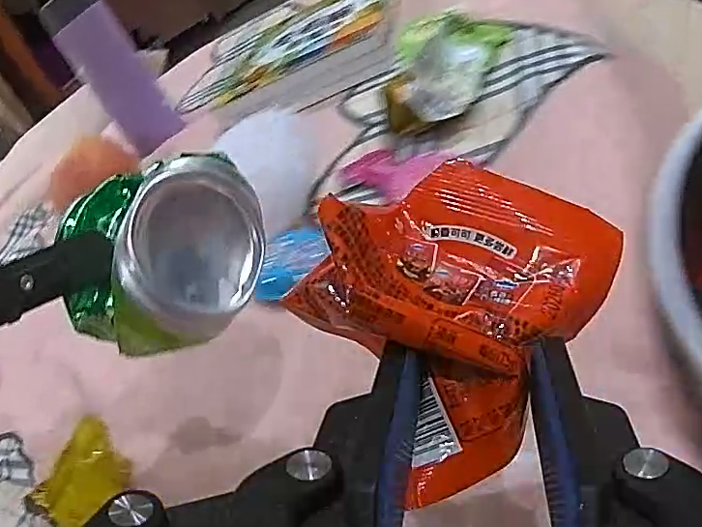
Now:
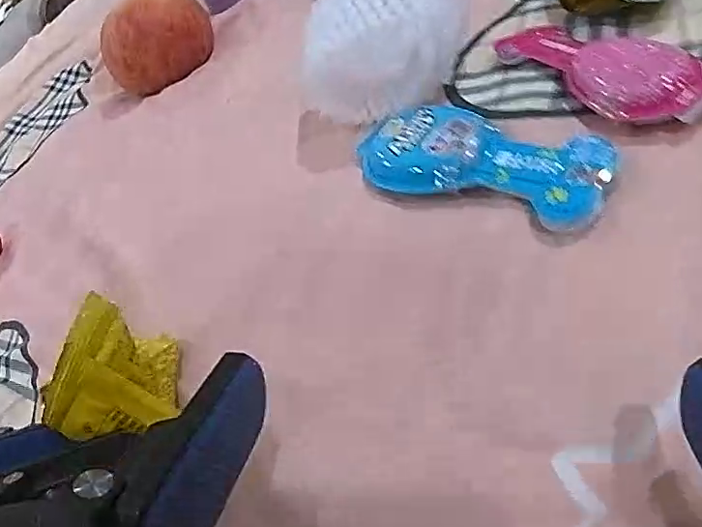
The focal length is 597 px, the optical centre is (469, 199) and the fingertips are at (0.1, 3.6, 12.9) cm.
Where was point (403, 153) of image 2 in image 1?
[270, 272]
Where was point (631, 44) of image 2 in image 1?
[435, 161]
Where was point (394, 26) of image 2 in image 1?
[253, 176]
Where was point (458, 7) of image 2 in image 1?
[303, 153]
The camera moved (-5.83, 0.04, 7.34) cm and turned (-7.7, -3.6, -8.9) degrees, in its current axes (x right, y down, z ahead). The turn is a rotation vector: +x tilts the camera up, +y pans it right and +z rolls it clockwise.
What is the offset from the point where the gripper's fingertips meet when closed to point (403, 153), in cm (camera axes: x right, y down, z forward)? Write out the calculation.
Same point in image 1: (270, 272)
Lens distortion: too large to triangulate
Estimated depth ≈ 22.2 cm
Right of the camera = (x - centre x) · depth / focal length = (403 - 469) · 22.2 / 597 = -2.5 cm
Down from the camera = (y - centre y) · depth / focal length = (153 - 199) · 22.2 / 597 = -1.7 cm
Offset = (right, down, depth) - fingertips = (-2.5, -1.7, 22.2) - (0.1, 3.6, 12.9) = (-2.6, -5.3, 9.3) cm
Between the fingers? no
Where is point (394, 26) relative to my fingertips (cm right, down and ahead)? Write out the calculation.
Same point in image 1: (253, 176)
Lens distortion: too large to triangulate
Estimated depth ≈ 23.2 cm
Right of the camera ≈ -3.0 cm
Down from the camera ≈ -7.0 cm
Offset = (right, down, depth) - fingertips = (-3.0, -7.0, 23.2) - (0.1, 3.6, 12.9) = (-3.1, -10.6, 10.3) cm
Between the fingers? no
